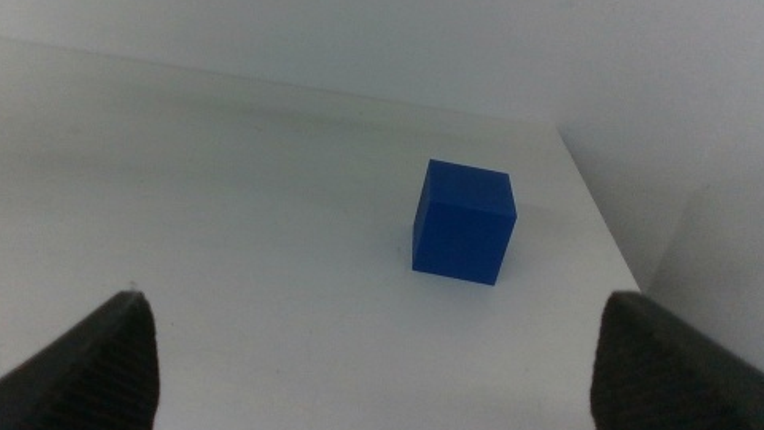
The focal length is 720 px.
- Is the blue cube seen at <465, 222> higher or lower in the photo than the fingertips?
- Higher.
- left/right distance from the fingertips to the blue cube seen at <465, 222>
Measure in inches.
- Right: 2.5 in.
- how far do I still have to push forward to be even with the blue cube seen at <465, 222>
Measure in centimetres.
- Approx. 26.3 cm.
